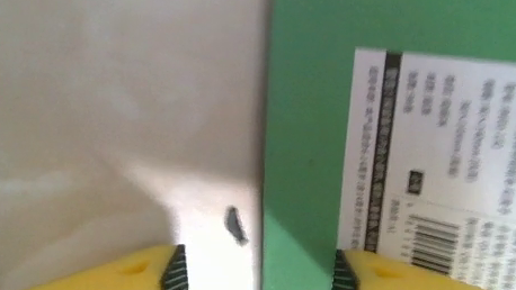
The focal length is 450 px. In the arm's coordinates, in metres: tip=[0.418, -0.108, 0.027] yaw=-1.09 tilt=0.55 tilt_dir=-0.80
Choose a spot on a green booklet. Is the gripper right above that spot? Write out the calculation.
Green booklet: at (446, 141)
Spot straight below the gripper: (235, 241)
Error right in the image ≈ 0.025 m
Error up in the image ≈ 0.032 m
Image right, in the arm's axes = (cos(yaw), sin(yaw)) = (cos(-1.09), sin(-1.09)) = (0.462, -0.887)
Image up, in the arm's axes = (-sin(yaw), cos(yaw)) = (0.887, 0.462)
Move = error right × image right + error up × image up = 0.025 × (0.462, -0.887) + 0.032 × (0.887, 0.462) = (0.040, -0.007) m
Goal = tip + move = (0.418, -0.108) + (0.040, -0.007) = (0.458, -0.115) m
Distance to move = √(0.040² + (-0.007)²) = 0.041 m
Lined up (within 0.02 m)? 0.041 ≥ 0.02, so no
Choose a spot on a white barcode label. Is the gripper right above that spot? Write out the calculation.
White barcode label: at (476, 166)
Spot straight below the gripper: (235, 241)
Error right in the image ≈ 0.027 m
Error up in the image ≈ 0.029 m
Image right, in the arm's axes = (cos(yaw), sin(yaw)) = (cos(-1.09), sin(-1.09)) = (0.462, -0.887)
Image up, in the arm's axes = (-sin(yaw), cos(yaw)) = (0.887, 0.462)
Move = error right × image right + error up × image up = 0.027 × (0.462, -0.887) + 0.029 × (0.887, 0.462) = (0.038, -0.011) m
Goal = tip + move = (0.418, -0.108) + (0.038, -0.011) = (0.456, -0.119) m
Distance to move = √(0.038² + (-0.011)²) = 0.040 m
Lined up (within 0.02 m)? 0.040 ≥ 0.02, so no
